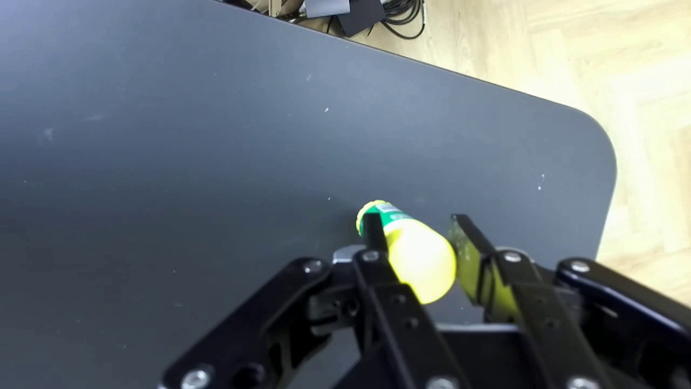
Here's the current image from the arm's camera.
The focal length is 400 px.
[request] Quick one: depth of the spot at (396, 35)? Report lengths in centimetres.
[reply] 113.9
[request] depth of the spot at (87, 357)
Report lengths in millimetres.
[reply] 287
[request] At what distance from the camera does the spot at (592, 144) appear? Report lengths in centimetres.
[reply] 33.2
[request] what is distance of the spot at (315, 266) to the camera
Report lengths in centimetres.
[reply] 11.9
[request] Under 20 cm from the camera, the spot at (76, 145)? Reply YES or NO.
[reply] NO
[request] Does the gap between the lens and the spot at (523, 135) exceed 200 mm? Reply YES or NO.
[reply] YES
